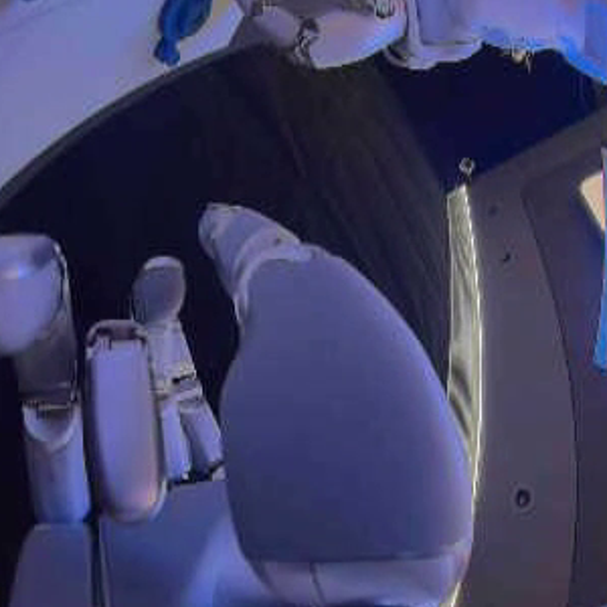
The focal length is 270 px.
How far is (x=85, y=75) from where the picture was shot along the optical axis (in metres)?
0.13

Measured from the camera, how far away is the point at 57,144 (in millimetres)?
155

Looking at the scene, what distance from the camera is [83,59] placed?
121mm

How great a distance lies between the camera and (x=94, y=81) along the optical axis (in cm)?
14.8

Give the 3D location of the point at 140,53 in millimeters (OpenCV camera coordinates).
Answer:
(-133, -184, 177)

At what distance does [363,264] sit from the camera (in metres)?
1.12

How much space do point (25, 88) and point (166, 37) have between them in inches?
5.22

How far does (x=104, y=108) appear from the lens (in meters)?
0.19

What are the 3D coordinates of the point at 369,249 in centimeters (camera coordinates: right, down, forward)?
(29.0, -18.6, 119.5)

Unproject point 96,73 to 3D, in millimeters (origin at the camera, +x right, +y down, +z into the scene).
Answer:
(-150, -150, 144)

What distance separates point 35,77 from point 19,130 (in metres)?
0.04

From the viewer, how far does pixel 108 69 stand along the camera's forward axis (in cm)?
15.4

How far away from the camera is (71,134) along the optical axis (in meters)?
0.17

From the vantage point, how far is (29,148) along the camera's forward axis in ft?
0.40
